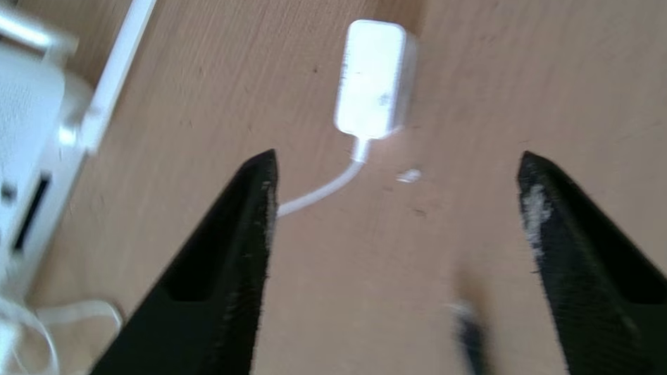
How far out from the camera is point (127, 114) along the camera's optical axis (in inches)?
13.82

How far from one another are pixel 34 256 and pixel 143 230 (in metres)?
0.082

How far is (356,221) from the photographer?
281 millimetres

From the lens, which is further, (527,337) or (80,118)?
(80,118)

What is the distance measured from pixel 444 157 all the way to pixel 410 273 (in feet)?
0.233

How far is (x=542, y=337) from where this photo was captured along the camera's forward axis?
0.781ft

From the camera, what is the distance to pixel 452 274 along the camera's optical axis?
0.258 metres

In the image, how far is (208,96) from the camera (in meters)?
0.330

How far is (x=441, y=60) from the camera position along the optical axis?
0.913ft

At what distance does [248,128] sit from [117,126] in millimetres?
108

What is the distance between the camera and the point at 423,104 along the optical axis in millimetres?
277

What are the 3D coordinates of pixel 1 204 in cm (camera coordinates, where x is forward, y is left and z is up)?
(33.2, 22.8, -1.2)

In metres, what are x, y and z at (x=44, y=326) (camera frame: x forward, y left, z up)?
(0.346, 0.208, -0.100)

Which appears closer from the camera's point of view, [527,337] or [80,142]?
[527,337]

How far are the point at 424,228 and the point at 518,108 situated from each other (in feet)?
0.287

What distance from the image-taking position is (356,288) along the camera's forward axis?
10.85 inches

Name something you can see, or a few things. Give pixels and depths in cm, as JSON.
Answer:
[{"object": "white adapter", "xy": [375, 78], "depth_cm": 23.2}]
